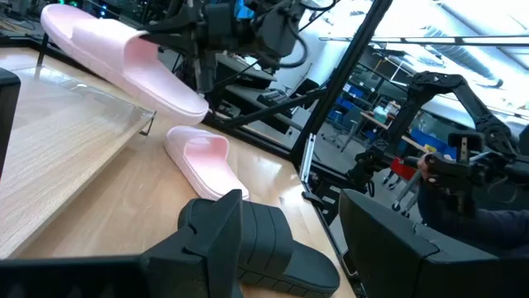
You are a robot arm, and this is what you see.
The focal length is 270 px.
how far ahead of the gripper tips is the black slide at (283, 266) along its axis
Close to 0.137m.
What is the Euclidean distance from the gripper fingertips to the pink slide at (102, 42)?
Distance is 0.381m.
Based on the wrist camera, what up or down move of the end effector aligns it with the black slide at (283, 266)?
Estimate: 0.163m down.
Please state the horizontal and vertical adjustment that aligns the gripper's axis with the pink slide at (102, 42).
It's 0.235m left and 0.072m up in the gripper's frame.
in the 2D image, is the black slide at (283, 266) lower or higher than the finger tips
The black slide at (283, 266) is lower in the 2D image.
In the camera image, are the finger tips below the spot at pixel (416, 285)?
No.
